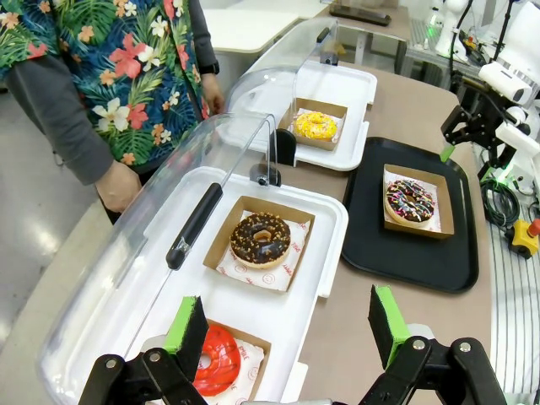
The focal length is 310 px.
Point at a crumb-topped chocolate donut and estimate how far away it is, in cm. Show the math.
Location: (261, 238)
Endpoints: (230, 240), (289, 240)
Span in the image = 289 − 230 = 59 px
True span ≈ 9.1 cm
Distance = focal length × true span ÷ span in the image = 310 × 9.1 ÷ 59 = 47.8 cm
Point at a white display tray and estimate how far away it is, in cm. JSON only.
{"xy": [348, 88], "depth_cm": 82.6}
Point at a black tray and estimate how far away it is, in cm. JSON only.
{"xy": [443, 265], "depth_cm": 46.1}
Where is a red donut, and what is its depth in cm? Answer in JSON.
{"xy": [214, 379], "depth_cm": 33.0}
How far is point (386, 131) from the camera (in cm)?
69.8
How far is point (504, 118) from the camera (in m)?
0.330
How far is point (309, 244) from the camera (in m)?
0.488
